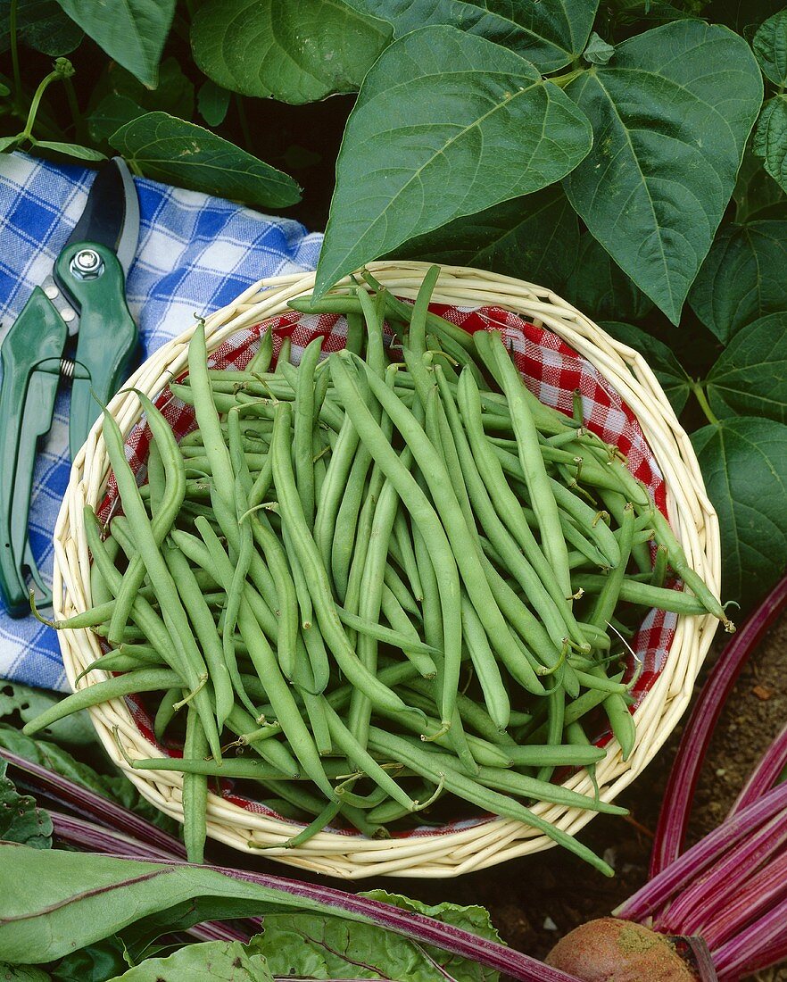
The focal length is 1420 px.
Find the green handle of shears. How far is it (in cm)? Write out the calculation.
Pixel: (96, 337)
Opposite edges: (72, 459), (98, 245)
Apparent size = √((98 - 72)² + (459 - 245)²) = 216 px
Real size ≈ 10.7 cm
Distance from the camera = focal length · real size / apparent size = 1420 · 10.7 / 216 = 70.3 cm
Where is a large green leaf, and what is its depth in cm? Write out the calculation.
Pixel: (665, 150)
Opposite edges: (641, 286), (688, 20)
Apparent size = √((688 - 641)² + (286 - 20)²) = 270 px
Real size ≈ 11.9 cm
Distance from the camera = focal length · real size / apparent size = 1420 · 11.9 / 270 = 62.6 cm
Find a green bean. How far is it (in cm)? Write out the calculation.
Pixel: (318, 570)
Opposite edges: (277, 409), (374, 703)
Apparent size = √((374 - 277)² + (703 - 409)²) = 310 px
Real size ≈ 12.9 cm
Distance from the camera = focal length · real size / apparent size = 1420 · 12.9 / 310 = 59.1 cm
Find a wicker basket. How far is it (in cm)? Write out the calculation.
Pixel: (481, 831)
Opposite edges: (108, 753), (687, 438)
Apparent size = √((687 - 108)² + (753 - 438)²) = 659 px
Real size ≈ 29.8 cm
Distance from the camera = focal length · real size / apparent size = 1420 · 29.8 / 659 = 64.2 cm
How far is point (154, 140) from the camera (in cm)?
71.6
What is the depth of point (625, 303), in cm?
75.1
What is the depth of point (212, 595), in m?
0.619
